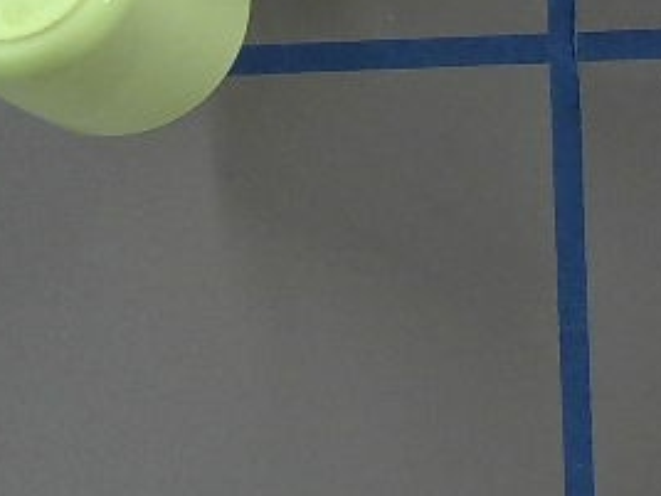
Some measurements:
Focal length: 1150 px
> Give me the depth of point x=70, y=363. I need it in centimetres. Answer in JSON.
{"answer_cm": 39.7}
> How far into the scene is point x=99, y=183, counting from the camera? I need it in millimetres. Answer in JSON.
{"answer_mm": 393}
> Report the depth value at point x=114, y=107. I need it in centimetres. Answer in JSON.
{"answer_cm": 27.8}
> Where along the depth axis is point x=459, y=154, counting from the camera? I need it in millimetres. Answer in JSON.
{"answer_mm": 379}
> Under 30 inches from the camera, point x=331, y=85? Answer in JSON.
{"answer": true}
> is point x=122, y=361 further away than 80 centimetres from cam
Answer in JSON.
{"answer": false}
